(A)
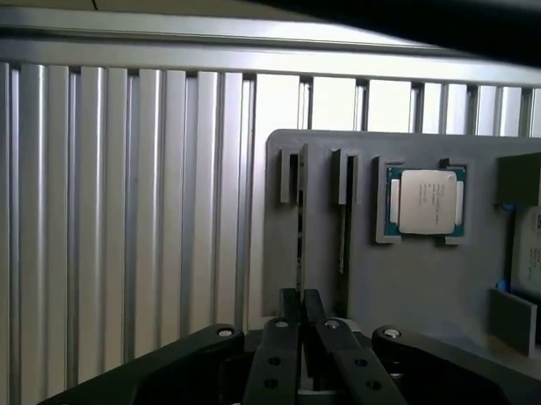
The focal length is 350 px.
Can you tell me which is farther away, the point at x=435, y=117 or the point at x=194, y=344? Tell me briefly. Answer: It's the point at x=435, y=117.
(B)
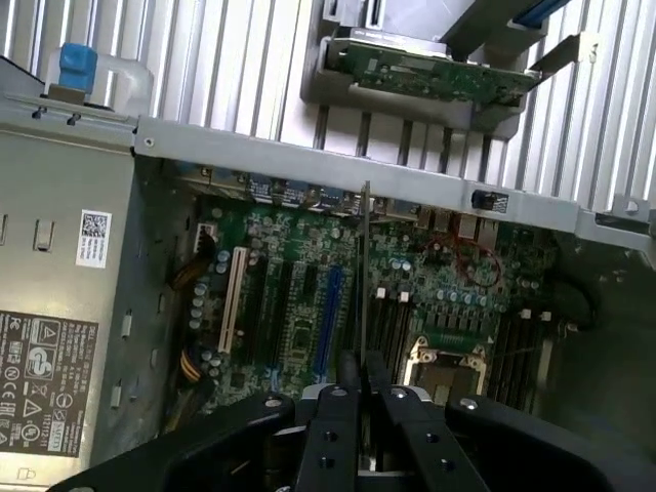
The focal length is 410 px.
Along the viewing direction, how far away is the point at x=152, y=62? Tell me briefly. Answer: 33.9 cm, roughly.
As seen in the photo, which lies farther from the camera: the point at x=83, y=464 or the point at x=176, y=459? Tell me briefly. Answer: The point at x=83, y=464 is further away.
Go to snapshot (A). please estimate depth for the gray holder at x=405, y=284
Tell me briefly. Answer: Maybe 23.9 cm.
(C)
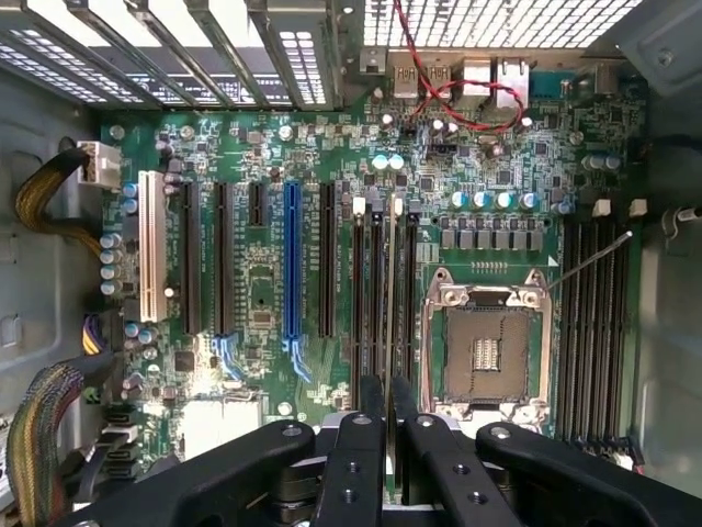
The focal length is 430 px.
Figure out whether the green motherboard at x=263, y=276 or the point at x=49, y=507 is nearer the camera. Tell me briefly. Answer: The point at x=49, y=507 is closest.
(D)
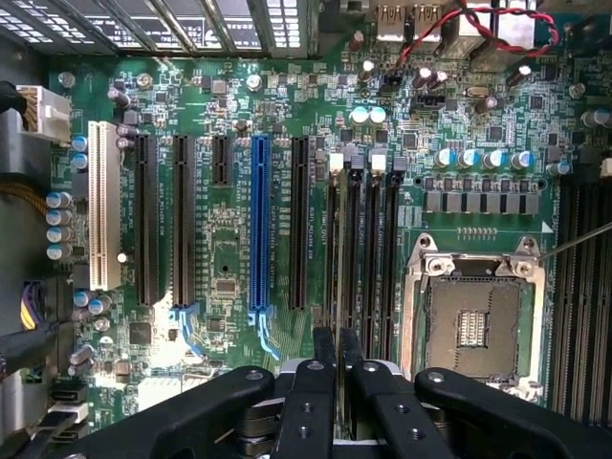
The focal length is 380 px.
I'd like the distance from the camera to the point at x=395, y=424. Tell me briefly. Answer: It's roughly 7.9 cm from the lens.
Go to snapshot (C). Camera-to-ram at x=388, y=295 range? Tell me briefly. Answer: 25.5 cm or so.
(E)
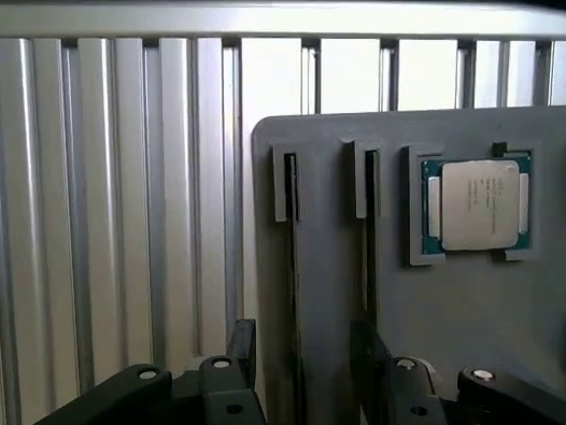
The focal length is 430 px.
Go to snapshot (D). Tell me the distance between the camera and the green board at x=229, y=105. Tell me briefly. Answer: The depth is 20.1 cm.
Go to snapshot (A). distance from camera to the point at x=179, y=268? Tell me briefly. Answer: Its depth is about 24.2 cm.
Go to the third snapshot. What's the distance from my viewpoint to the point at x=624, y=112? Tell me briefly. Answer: Its depth is about 25.4 cm.
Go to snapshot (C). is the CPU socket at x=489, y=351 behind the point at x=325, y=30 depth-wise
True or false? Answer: True
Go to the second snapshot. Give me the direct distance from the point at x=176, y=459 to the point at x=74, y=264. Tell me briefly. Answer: About 13.9 cm.
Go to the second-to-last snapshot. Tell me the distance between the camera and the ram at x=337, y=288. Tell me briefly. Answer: That's 20.4 cm.
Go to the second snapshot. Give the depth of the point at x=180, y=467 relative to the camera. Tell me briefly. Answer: I'd estimate 7.9 cm.
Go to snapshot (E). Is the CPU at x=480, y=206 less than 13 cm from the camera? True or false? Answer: False
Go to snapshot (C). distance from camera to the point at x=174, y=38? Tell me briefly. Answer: Estimated at 16.8 cm.
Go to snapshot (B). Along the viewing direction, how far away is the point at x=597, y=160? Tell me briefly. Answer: Somewhere near 40.4 cm.
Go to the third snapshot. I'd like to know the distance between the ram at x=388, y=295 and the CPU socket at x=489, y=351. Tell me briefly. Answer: It comes to 7.0 cm.
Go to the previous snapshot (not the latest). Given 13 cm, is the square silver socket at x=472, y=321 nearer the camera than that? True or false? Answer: False
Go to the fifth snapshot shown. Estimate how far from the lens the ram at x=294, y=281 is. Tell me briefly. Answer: The camera is 21.0 cm from the ram at x=294, y=281.
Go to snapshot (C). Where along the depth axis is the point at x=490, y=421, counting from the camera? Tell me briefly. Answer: Looks like 26.0 cm.
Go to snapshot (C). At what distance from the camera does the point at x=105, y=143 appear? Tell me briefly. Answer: That's 25.6 cm.
